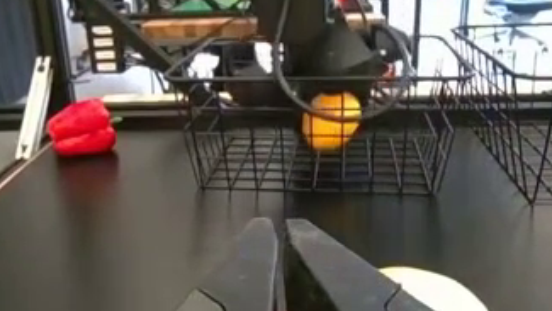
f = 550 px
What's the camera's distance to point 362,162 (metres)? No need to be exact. 0.64 metres.
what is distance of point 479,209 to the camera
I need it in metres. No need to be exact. 0.52 metres.
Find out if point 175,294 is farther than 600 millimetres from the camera Nope.
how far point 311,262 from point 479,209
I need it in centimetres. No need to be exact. 47 centimetres.
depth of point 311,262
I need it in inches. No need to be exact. 4 inches.
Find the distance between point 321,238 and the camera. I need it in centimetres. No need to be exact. 10 centimetres.
